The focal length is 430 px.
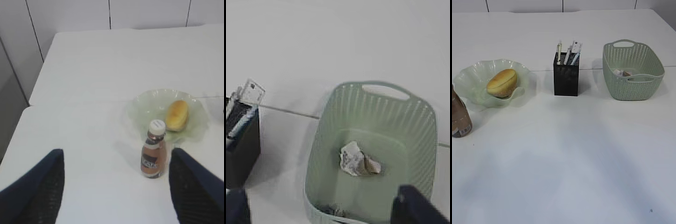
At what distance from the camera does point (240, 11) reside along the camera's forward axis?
0.800 m

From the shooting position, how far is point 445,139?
2.214 feet

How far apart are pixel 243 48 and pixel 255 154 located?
22.9 cm

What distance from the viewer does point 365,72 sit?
74.2 cm

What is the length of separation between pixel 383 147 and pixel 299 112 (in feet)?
0.470

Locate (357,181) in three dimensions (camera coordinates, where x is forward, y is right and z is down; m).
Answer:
(0.611, 0.027, 0.098)

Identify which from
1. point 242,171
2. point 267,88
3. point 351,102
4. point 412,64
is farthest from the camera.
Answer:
point 412,64

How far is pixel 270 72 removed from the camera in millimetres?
721

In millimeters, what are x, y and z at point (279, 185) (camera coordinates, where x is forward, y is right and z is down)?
(600, -82, 102)

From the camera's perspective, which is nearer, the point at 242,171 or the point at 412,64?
the point at 242,171

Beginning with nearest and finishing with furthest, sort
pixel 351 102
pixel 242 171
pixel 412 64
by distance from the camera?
1. pixel 242 171
2. pixel 351 102
3. pixel 412 64

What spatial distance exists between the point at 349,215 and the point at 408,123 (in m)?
0.160

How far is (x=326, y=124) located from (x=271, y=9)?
12.57 inches

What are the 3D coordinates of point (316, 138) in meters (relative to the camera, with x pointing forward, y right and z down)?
(0.553, -0.027, 0.034)

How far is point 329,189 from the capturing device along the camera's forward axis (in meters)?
0.599

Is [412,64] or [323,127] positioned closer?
[323,127]

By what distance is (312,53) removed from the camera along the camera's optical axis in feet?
2.481

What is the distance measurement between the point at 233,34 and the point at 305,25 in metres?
0.132

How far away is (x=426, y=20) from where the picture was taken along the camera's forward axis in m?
0.836

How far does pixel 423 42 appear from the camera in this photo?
79.9cm

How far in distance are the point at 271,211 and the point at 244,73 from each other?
250 millimetres

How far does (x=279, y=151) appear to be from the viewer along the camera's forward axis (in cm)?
63.3
